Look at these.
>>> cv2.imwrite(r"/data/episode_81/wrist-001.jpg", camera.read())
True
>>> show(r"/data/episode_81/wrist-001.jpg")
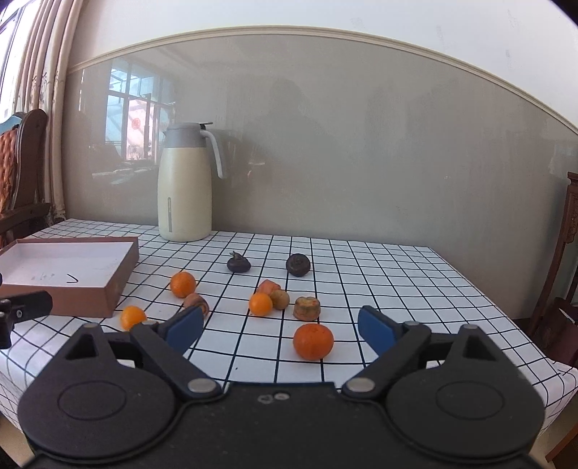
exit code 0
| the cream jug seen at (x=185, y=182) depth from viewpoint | 22.0 inches |
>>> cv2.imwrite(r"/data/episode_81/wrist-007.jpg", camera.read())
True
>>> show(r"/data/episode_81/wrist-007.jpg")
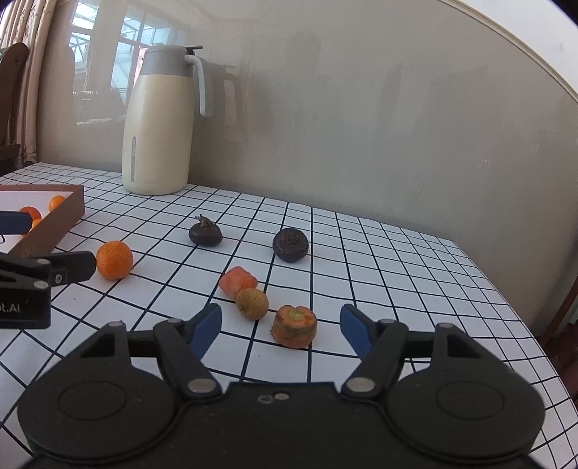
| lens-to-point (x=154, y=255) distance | 11.1 inches |
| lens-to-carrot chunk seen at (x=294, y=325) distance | 7.8 inches |
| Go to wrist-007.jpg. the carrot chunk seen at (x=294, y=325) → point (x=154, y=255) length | 7.2 inches |
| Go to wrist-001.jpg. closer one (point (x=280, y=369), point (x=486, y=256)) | point (x=280, y=369) |
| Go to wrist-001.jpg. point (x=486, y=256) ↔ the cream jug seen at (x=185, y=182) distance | 35.4 inches |
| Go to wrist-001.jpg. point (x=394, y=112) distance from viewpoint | 23.5 inches |
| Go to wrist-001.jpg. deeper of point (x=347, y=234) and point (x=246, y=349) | point (x=347, y=234) |
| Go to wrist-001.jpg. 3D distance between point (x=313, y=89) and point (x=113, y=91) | 24.2 inches |
